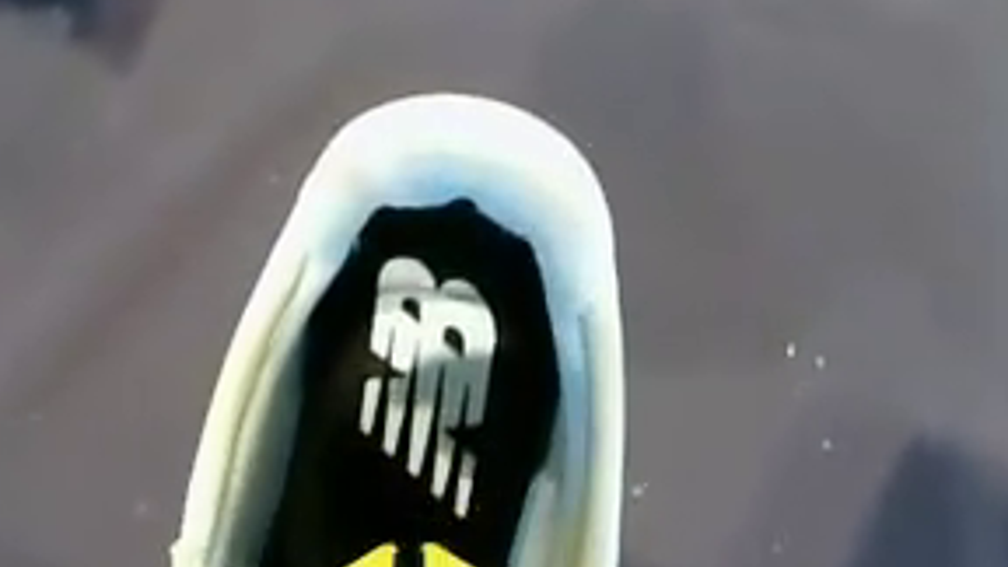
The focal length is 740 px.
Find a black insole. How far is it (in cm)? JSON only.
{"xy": [428, 362], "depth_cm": 12.4}
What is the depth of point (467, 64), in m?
0.230
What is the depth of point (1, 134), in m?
0.223
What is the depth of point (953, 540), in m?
0.194
